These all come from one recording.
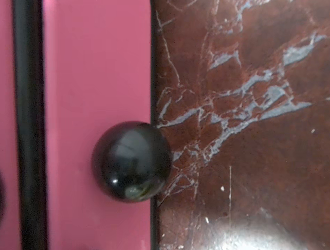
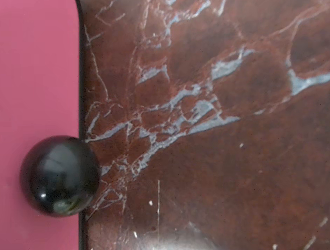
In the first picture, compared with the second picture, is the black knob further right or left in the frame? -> right
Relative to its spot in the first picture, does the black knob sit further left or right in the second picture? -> left
